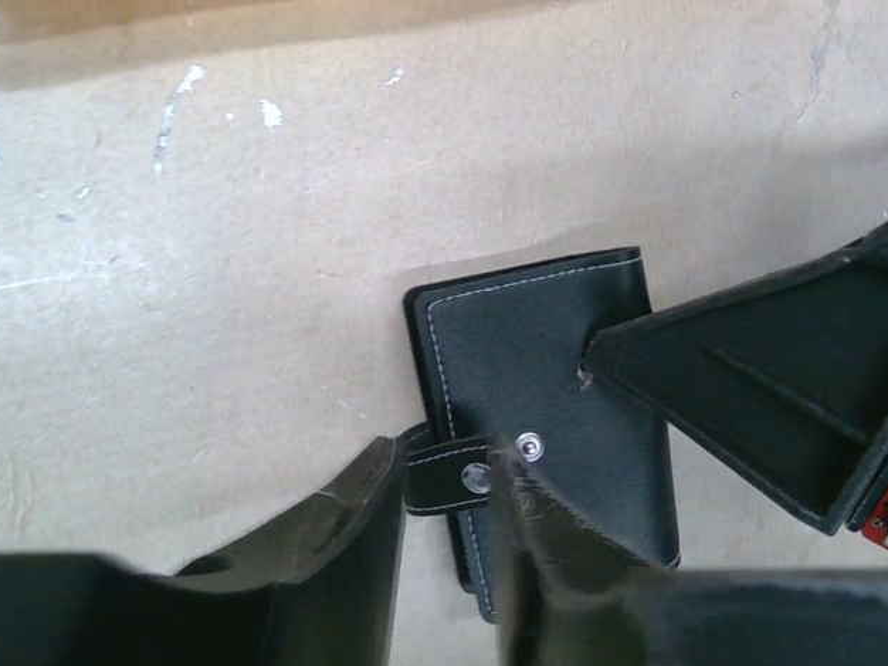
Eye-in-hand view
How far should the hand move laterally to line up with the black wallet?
Should be 0.6 inches to the right.
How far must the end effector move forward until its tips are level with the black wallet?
Estimated 1.8 inches.
